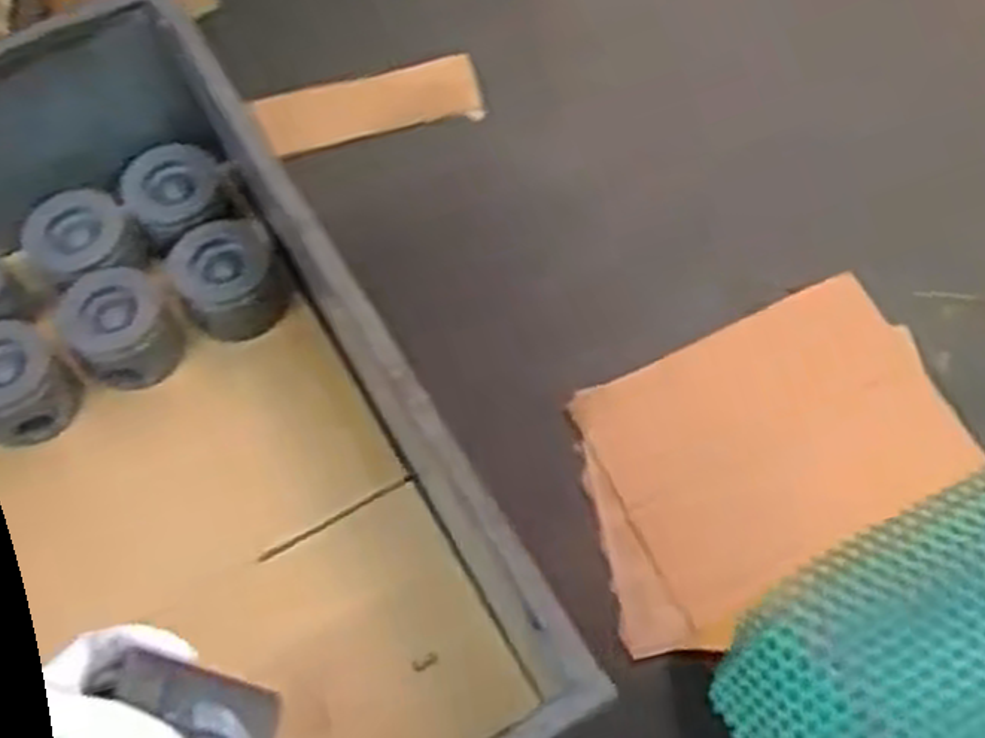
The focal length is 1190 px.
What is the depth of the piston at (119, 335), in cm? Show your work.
Opposite edges: (83, 275), (158, 383)
Physical size ≈ 12.1 cm
Apparent size = √((158 - 83)² + (383 - 275)²) = 131 px
Distance from the camera = focal length × physical size / apparent size = 1190 × 12.1 / 131 = 109.9 cm
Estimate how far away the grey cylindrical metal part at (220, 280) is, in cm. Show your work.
Opposite edges: (201, 224), (257, 337)
Physical size ≈ 11.9 cm
Apparent size = √((257 - 201)² + (337 - 224)²) = 126 px
Distance from the camera = focal length × physical size / apparent size = 1190 × 11.9 / 126 = 112.4 cm
